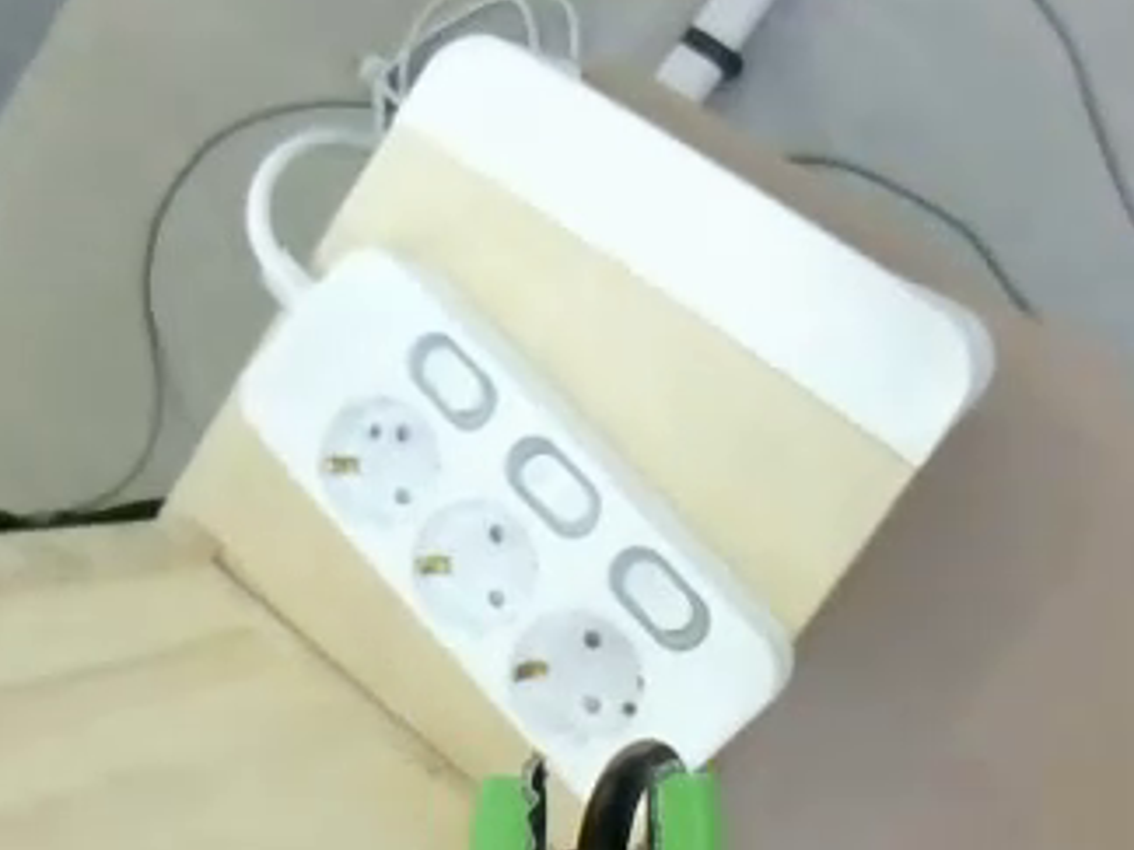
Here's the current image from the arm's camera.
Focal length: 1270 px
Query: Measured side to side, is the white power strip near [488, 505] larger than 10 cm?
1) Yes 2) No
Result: 2)
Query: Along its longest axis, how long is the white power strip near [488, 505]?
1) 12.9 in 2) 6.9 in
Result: 2)
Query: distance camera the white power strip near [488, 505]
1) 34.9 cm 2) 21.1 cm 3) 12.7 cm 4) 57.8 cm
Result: 1)
